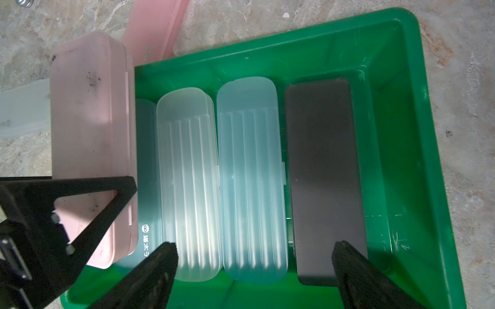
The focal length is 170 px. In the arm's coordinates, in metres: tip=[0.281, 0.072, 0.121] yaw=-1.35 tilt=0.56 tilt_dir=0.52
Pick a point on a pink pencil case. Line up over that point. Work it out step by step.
Pink pencil case: pixel (91, 71)
Spot straight below the gripper: (265, 209)
Error right in the picture ≈ -0.145 m
Error up in the picture ≈ 0.121 m
Picture right, in the arm's axes = (cos(yaw), sin(yaw)) = (cos(-1.35), sin(-1.35)) = (0.219, -0.976)
Picture up, in the arm's axes = (-sin(yaw), cos(yaw)) = (0.976, 0.219)
Move = error right × picture right + error up × picture up = -0.145 × (0.219, -0.976) + 0.121 × (0.976, 0.219) = (0.086, 0.168) m
Goal = tip + move = (0.281, 0.072) + (0.086, 0.168) = (0.367, 0.240) m
Length of the move = √(0.086² + 0.168²) = 0.189 m
Lined up to begin with (within 0.02 m)? 0.189 ≥ 0.02, so no
